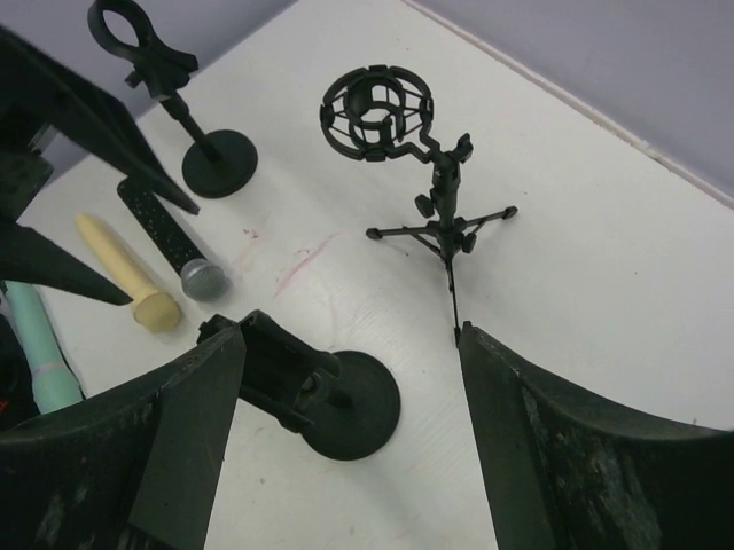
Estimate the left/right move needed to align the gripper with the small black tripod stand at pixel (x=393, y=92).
28 mm to the right
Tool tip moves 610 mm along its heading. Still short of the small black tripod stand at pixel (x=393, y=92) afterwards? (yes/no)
no
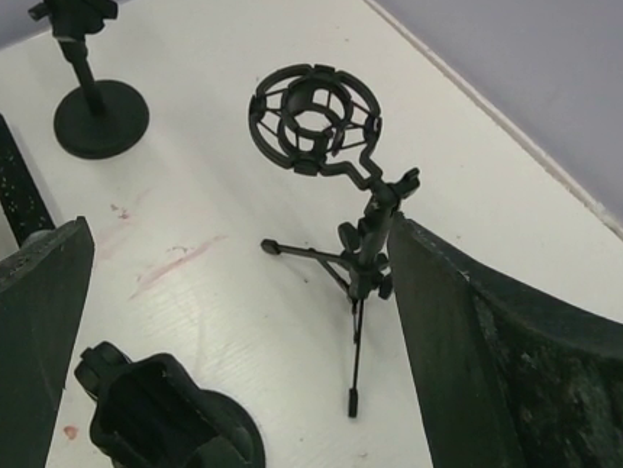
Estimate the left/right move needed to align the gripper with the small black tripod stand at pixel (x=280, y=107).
20 mm to the right
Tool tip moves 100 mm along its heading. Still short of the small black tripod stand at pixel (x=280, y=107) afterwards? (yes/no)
yes
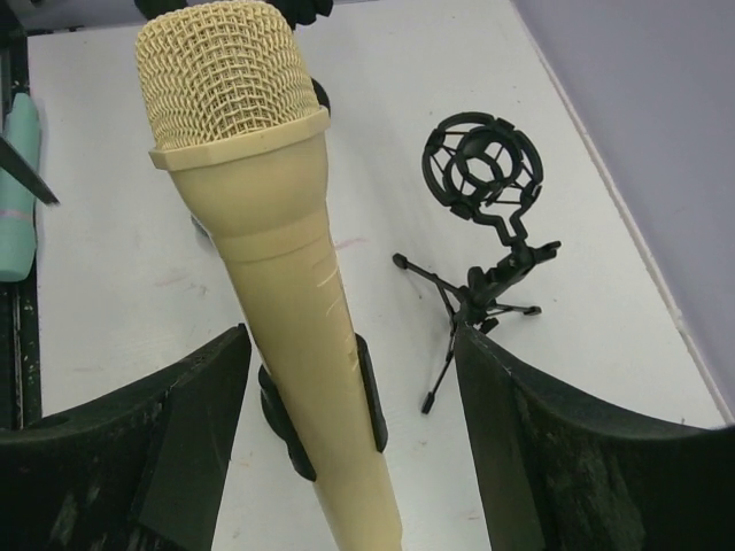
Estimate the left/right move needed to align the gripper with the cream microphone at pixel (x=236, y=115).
27 mm to the left
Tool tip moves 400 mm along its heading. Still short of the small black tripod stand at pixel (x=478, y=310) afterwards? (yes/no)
no
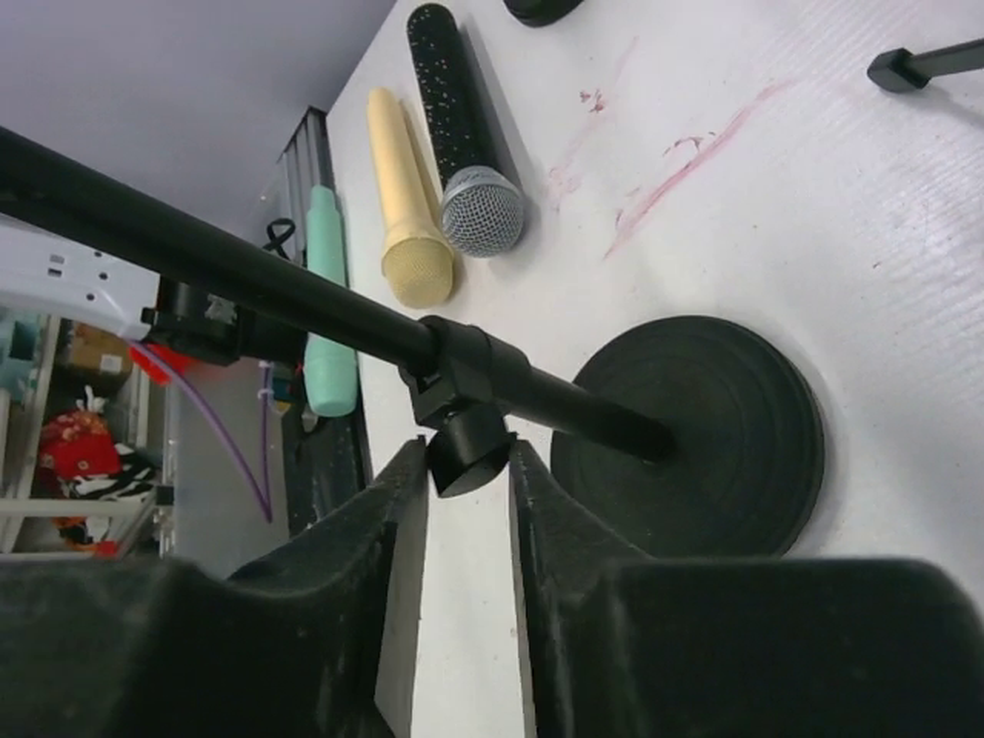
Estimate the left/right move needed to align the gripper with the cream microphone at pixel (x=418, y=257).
43 mm to the left
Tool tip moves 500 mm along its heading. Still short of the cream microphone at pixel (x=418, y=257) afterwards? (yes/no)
no
